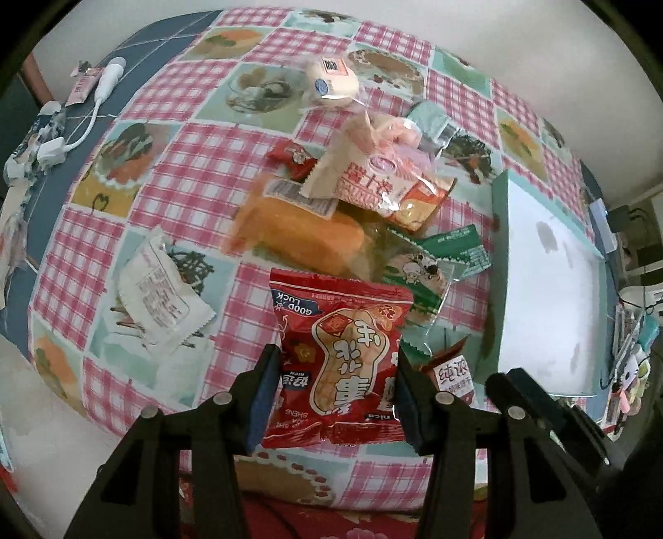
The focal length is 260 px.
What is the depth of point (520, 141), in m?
0.275
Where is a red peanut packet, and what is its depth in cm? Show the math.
Location: (339, 328)
Edges: (281, 358), (396, 365)
Apparent span = sqrt((396 - 281)^2 + (365 - 358)^2) = 115 px
True span ≈ 5.1 cm
Distance from the camera = focal length * true span / apparent span = 260 * 5.1 / 115 = 11.5 cm
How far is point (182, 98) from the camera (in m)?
0.200
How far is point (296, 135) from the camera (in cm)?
21.1
